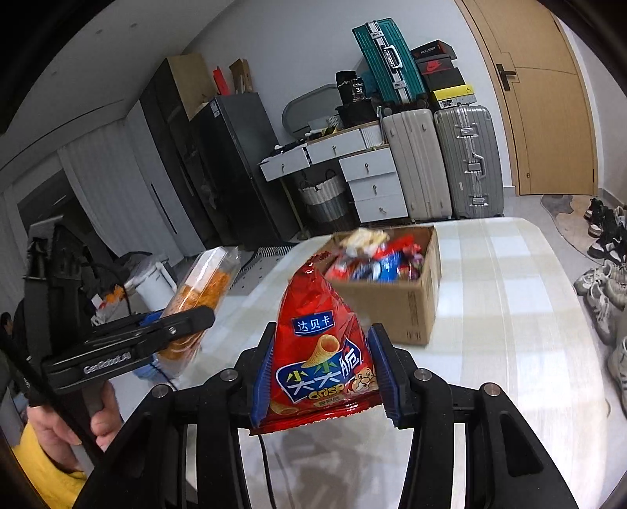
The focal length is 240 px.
open cardboard box visible = yes
closer to camera (the bread pack vs the spot at pixel (169, 120)) = the bread pack
